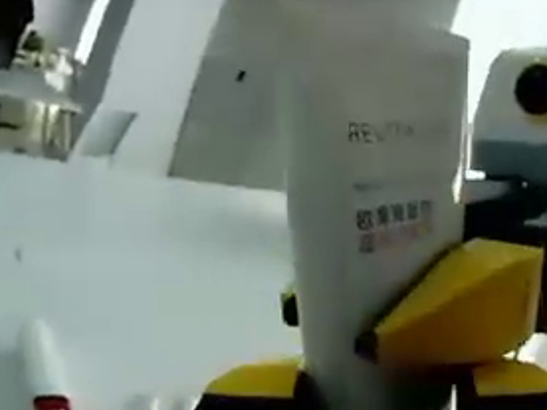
Which one's nearer, the surface at (119, 367) or the white Revitalift tube seen at (375, 256)? the white Revitalift tube seen at (375, 256)
Distance from camera: which is greater, the surface at (248, 339) or the surface at (429, 80)? the surface at (248, 339)
Estimate the camera's range to the surface at (478, 331). ~83 mm
Depth comparison between the surface at (123, 117) and the surface at (230, 52): which is farther? the surface at (230, 52)
how far is it the white Revitalift tube seen at (375, 256) to the surface at (429, 80) ~39 mm
Based on this photo, what's the distance between the surface at (230, 52) and the surface at (153, 319)? ~3491 mm
The surface at (153, 319) is how far from the camera? ~547 mm
